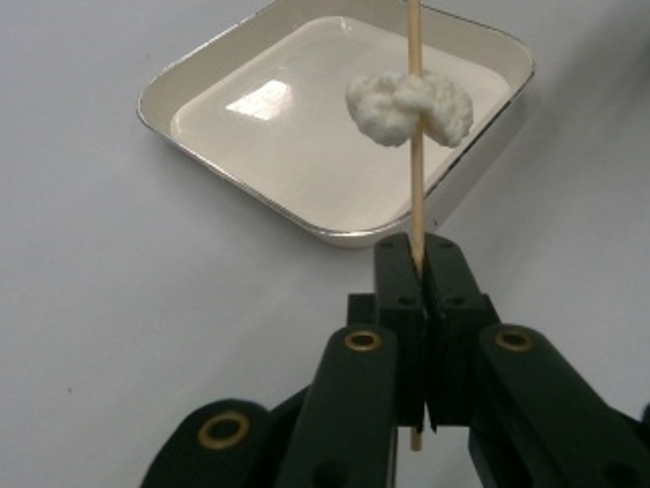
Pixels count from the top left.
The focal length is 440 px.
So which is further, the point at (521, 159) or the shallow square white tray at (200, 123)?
the shallow square white tray at (200, 123)

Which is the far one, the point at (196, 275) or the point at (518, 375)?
the point at (196, 275)

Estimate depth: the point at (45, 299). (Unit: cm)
17.8 centimetres

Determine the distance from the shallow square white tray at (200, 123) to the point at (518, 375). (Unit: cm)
20.3 centimetres

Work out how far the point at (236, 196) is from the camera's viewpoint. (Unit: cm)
19.8 centimetres

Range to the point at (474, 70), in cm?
22.5 centimetres

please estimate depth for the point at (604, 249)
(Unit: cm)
15.9 centimetres

